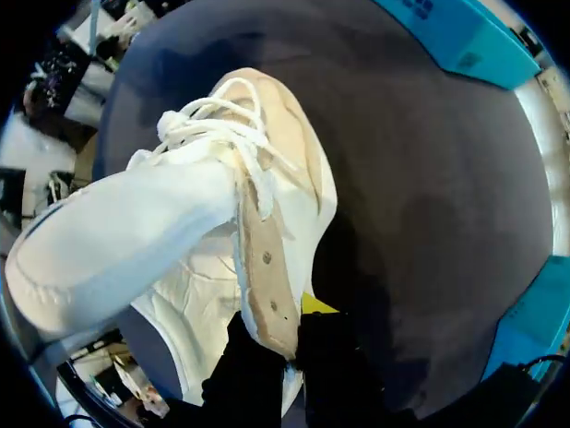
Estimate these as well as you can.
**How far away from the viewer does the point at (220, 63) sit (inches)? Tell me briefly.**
The camera sees the point at (220, 63) at a depth of 8.0 in.

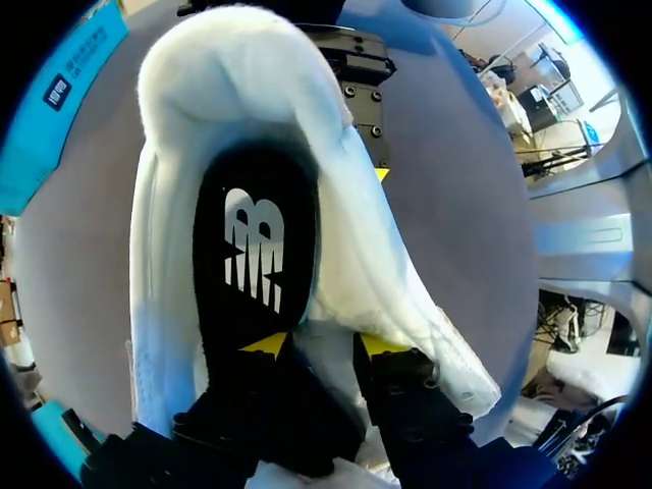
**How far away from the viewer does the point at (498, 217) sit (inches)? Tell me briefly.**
The camera sees the point at (498, 217) at a depth of 6.7 in.

